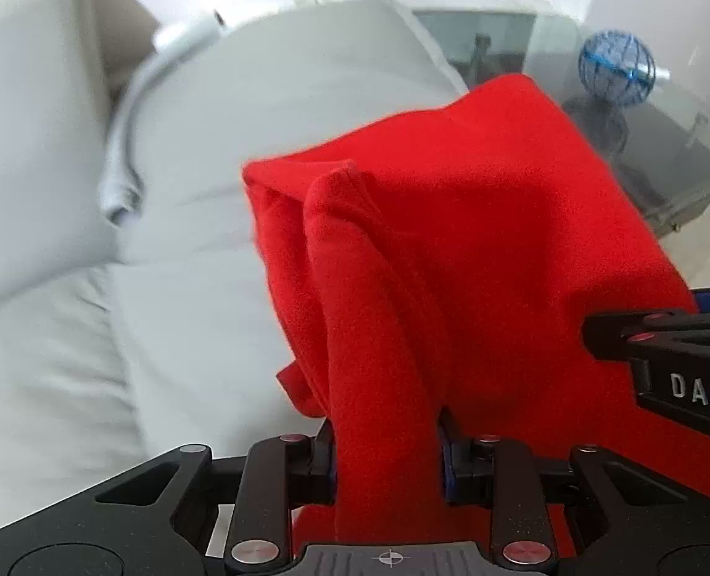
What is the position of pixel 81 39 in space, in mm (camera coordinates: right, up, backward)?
(-223, 200, -281)

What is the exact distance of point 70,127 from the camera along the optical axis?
295mm

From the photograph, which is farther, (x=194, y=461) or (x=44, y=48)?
(x=44, y=48)

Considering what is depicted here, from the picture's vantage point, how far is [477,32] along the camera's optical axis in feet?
1.83

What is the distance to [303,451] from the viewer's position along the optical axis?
0.337 feet

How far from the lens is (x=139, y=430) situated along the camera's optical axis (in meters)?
0.25

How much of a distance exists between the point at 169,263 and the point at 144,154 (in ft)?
0.36

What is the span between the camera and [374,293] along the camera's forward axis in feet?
0.44

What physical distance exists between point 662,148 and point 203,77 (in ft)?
1.70

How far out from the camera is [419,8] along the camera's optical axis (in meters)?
0.57

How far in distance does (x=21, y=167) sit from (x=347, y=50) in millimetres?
267

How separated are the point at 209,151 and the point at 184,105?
0.07 meters

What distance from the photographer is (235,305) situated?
0.23 meters

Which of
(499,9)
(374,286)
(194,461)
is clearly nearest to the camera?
(194,461)

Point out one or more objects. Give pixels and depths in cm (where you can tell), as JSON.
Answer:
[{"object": "grey ribbed hose", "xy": [121, 173], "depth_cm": 30.4}, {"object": "light grey sofa", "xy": [16, 327], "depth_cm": 29.0}, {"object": "red garment", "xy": [448, 247]}]

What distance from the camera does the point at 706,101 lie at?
131.7cm

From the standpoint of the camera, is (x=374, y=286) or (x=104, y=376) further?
(x=104, y=376)

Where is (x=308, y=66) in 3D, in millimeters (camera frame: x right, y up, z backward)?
(-35, 153, -291)
